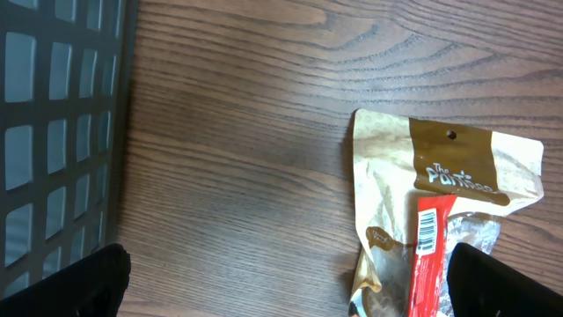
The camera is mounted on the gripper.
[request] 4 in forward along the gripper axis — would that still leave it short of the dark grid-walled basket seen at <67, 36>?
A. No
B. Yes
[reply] A
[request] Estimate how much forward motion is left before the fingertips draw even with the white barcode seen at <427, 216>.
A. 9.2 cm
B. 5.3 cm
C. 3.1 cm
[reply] A
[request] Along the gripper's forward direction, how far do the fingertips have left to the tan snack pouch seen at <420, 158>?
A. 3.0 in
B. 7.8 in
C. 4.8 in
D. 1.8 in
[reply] C
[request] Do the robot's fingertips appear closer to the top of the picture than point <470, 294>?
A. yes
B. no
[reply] A
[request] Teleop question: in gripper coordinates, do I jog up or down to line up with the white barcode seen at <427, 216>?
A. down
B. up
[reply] A
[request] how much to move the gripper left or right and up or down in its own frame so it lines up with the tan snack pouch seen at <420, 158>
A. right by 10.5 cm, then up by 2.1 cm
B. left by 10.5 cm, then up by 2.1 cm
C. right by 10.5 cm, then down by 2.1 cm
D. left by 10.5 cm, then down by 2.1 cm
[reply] C
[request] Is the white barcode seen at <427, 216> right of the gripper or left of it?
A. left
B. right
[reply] B
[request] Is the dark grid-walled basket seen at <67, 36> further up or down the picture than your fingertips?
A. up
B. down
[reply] A
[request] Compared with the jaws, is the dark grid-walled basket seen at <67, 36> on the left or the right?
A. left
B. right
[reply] A
